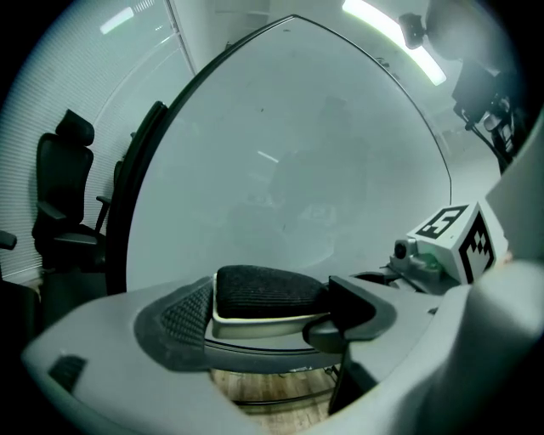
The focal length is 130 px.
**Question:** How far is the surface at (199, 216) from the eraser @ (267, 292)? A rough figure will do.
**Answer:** Roughly 4 in.

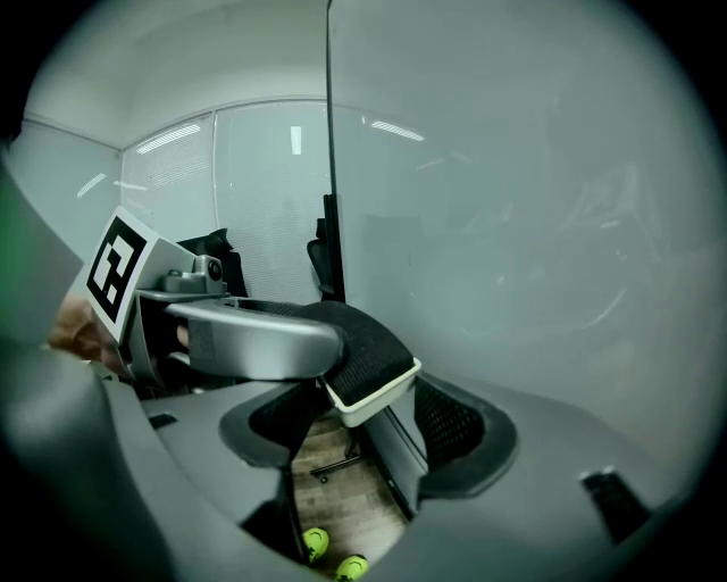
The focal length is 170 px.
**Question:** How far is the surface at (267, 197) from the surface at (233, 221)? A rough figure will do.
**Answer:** Roughly 11 in.

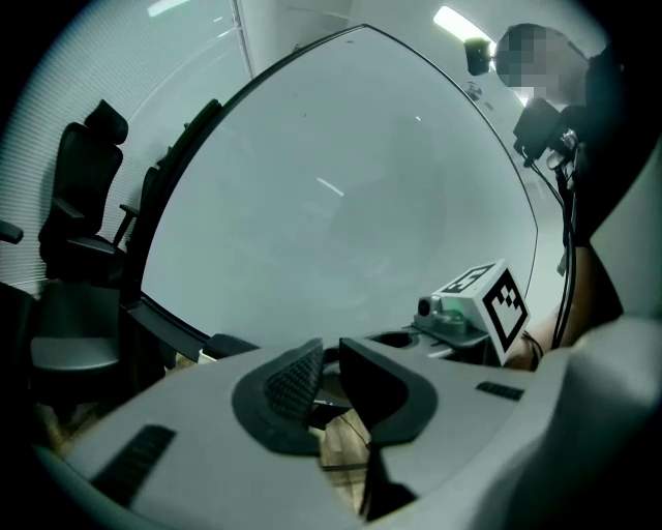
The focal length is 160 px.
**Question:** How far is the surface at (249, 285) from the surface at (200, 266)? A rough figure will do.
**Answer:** Roughly 3 in.

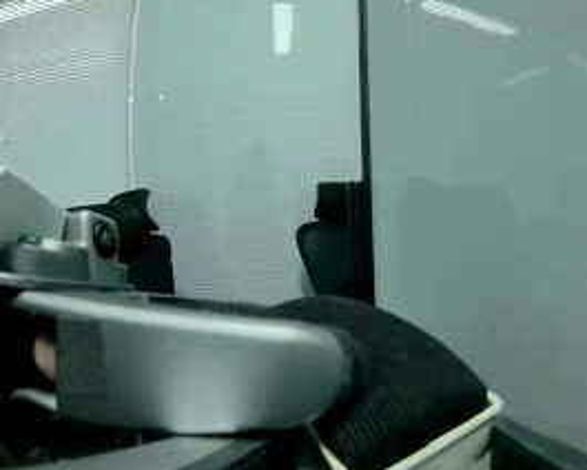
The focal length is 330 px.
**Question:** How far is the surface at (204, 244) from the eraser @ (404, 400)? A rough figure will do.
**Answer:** Roughly 49 in.

